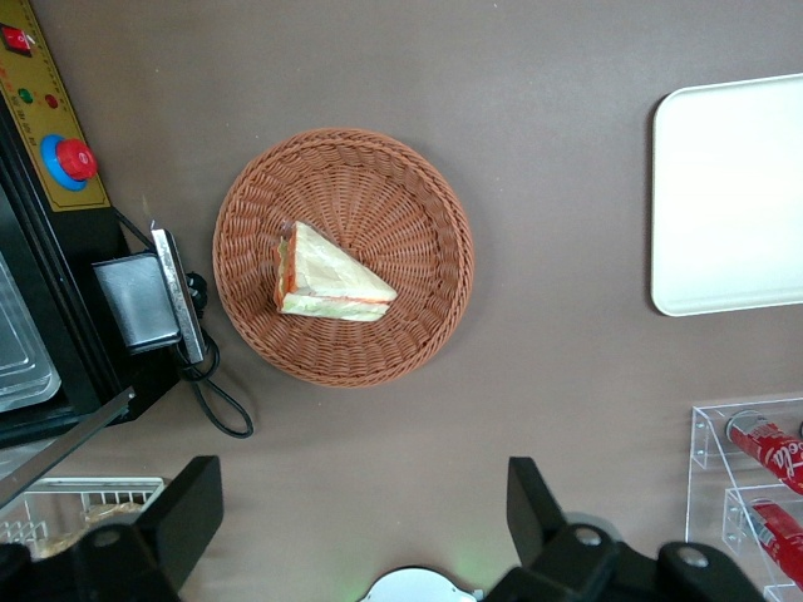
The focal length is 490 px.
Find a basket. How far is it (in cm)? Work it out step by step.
Position in the image: (369, 193)
Edges: (213, 258), (472, 258)
Span in pixels = 472 - 213 = 259 px
True span: about 28.9 cm
Depth = focal length * true span / span in pixels = 490 * 28.9 / 259 = 54.7 cm
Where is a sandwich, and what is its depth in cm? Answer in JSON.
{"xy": [321, 282], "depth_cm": 49.8}
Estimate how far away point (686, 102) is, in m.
0.544
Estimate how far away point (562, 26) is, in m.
0.528
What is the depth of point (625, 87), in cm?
54.3
